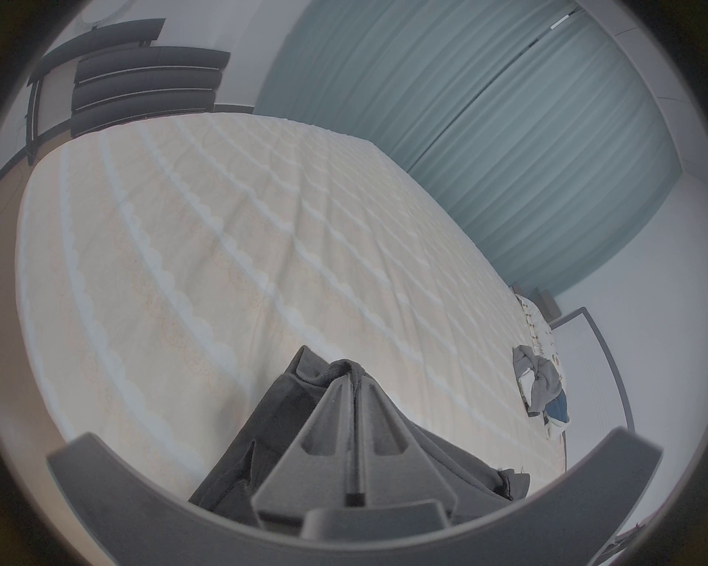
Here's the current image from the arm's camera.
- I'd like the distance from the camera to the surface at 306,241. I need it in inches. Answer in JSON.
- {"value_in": 9.9}
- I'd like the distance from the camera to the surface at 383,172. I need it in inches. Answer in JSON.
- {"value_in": 28.0}
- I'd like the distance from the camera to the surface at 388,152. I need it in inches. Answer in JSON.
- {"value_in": 49.3}
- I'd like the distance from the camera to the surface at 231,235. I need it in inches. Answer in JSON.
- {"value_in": 7.4}
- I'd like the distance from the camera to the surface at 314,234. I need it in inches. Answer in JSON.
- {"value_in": 10.5}
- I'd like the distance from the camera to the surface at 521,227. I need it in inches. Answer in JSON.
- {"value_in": 44.4}
